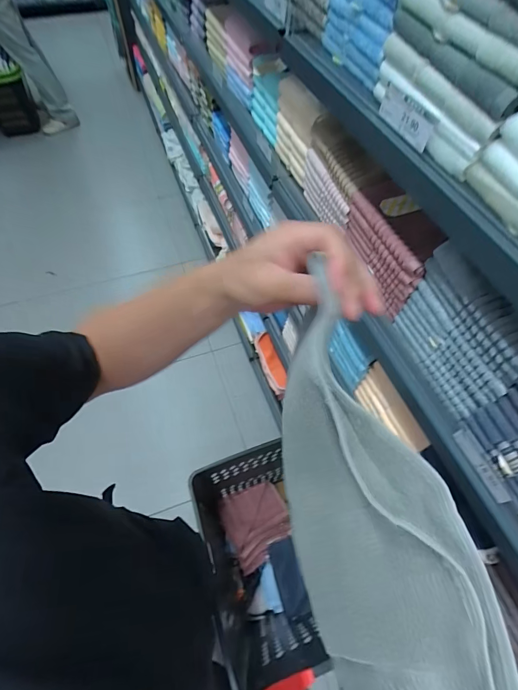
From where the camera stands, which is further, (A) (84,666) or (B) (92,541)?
(B) (92,541)

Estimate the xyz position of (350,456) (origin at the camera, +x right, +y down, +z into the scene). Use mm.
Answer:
(54, 66, 216)

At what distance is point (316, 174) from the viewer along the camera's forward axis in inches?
29.68

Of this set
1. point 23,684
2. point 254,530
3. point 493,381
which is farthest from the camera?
point 254,530

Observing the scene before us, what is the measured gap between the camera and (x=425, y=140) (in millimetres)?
434

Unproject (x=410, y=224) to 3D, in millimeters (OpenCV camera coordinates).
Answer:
(235, -187, 567)

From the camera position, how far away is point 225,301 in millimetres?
339

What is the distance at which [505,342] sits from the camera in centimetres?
41.8

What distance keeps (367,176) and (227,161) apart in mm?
984

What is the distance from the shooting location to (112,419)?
1913 millimetres

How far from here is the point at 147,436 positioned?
1.886 m

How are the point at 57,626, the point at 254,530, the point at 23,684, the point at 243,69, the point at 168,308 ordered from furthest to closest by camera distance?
the point at 254,530, the point at 243,69, the point at 168,308, the point at 57,626, the point at 23,684

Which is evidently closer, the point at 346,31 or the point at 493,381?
the point at 493,381

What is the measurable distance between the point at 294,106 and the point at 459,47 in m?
0.540

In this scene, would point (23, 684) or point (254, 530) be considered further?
point (254, 530)

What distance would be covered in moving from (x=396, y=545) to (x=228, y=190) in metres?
1.612

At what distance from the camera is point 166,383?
194.7cm

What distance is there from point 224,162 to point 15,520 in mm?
1545

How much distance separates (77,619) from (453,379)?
519 millimetres

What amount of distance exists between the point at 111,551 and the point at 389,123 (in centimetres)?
58.8

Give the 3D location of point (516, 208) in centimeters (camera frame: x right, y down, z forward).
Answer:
(25.2, -13.4, 35.8)

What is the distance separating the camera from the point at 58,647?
0.218 metres

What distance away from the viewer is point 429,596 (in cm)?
20.0
